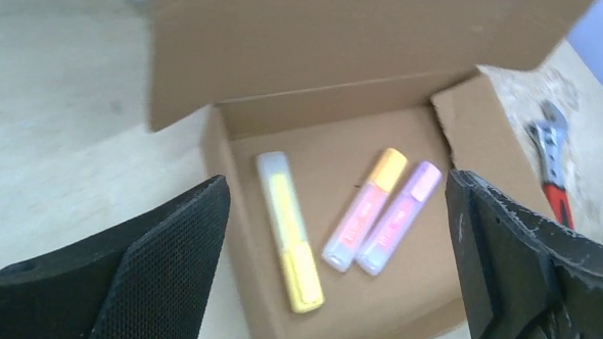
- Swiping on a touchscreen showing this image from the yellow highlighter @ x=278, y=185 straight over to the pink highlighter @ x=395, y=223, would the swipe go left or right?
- right
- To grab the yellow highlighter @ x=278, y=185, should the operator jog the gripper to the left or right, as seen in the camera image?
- left
